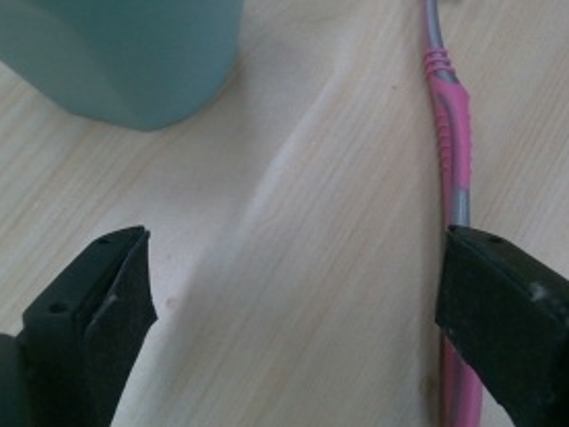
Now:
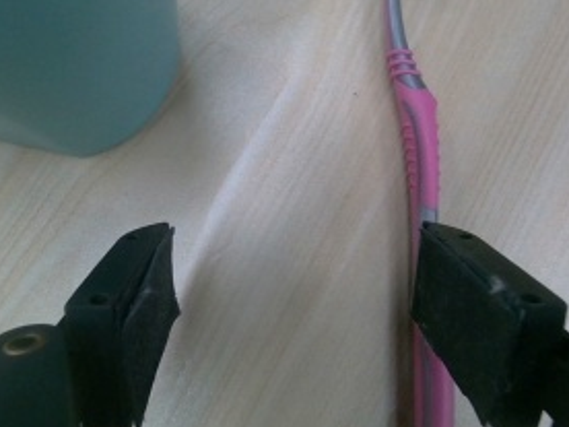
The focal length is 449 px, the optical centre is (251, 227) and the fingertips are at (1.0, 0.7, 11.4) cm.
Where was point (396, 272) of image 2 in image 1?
[429, 249]
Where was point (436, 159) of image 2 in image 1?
[468, 146]
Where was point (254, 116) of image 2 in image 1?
[302, 103]
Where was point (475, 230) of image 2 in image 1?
[501, 217]
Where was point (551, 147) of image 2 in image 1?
out of view
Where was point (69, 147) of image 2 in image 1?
[138, 118]
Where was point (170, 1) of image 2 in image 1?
out of view
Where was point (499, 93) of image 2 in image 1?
[525, 93]
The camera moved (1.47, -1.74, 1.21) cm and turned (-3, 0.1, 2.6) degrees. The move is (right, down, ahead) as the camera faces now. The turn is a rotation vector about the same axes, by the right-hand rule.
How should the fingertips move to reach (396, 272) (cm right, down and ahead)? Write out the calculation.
Match in image 1: (429, 249)
Lens distortion: small
Corrected for the turn = (429, 249) rotated by (3, -0.1, -2.6) degrees = (428, 217)
Shift in y = 217 − 272 = -55 px
Pixels from centre = 217 − 227 = -10 px
Depth = (focal length × move down − pixels from centre × move ahead) ÷ shift = (449 × (-1.74) − (-10) × 1.21) ÷ (-55) = (-781.26 − (-12.1)) ÷ (-55) = -769.16 ÷ (-55) = 14.0 cm
Right of the camera = (x − centre x) × depth ÷ focal length = (396 − 251) × 14.0 ÷ 449 = 4.5 cm
Down from the camera = (y − centre y) × depth ÷ focal length = (272 − 227) × 14.0 ÷ 449 = 1.4 cm
From the fingertips = (right, down, depth) − fingertips = (4.5, 1.4, 14.0) − (1.0, 0.7, 11.4) = (3.5, 0.7, 2.6) cm
Would closing now pinch that exact spot? no
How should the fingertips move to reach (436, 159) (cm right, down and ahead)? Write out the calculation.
Match in image 1: (468, 146)
Lens distortion: small
Corrected for the turn = (468, 146) rotated by (3, -0.1, -2.6) degrees = (465, 112)
Shift in y = 112 − 159 = -47 px
Pixels from centre = 112 − 227 = -115 px
Depth = (focal length × move down − pixels from centre × move ahead) ÷ shift = (449 × (-1.74) − (-115) × 1.21) ÷ (-47) = (-781.26 − (-139.15)) ÷ (-47) = -642.11 ÷ (-47) = 13.7 cm
Right of the camera = (x − centre x) × depth ÷ focal length = (436 − 251) × 13.7 ÷ 449 = 5.6 cm
Down from the camera = (y − centre y) × depth ÷ focal length = (159 − 227) × 13.7 ÷ 449 = -2.1 cm
From the fingertips = (right, down, depth) − fingertips = (5.6, -2.1, 13.7) − (1.0, 0.7, 11.4) = (4.6, -2.8, 2.3) cm
Would closing now pinch that exact spot? no
